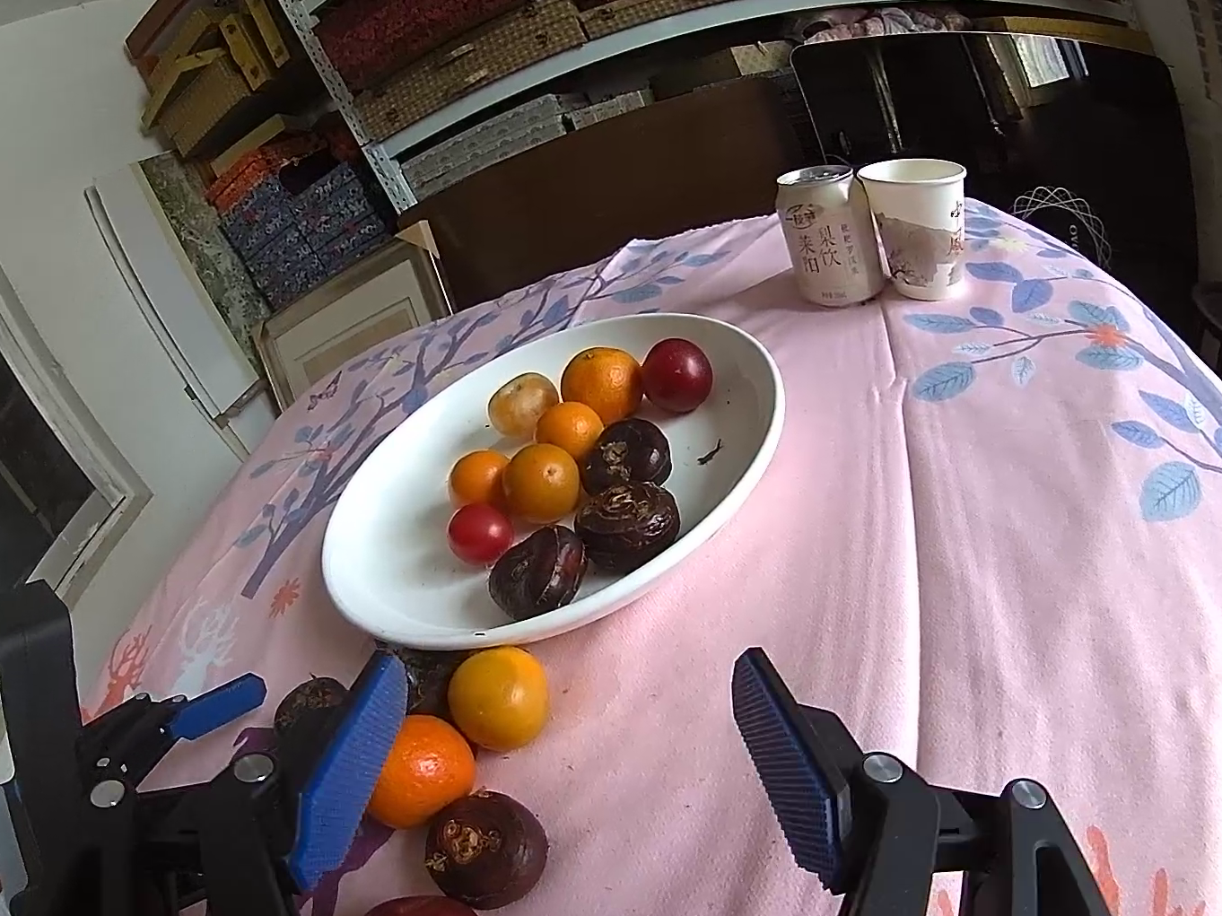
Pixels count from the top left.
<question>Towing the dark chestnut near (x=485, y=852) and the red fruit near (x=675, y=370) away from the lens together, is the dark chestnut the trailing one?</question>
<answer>yes</answer>
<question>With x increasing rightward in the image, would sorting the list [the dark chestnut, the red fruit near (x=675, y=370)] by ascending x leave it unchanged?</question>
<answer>yes</answer>
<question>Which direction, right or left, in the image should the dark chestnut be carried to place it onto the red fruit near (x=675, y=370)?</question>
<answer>right</answer>
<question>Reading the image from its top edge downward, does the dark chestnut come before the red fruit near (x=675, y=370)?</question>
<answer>no</answer>
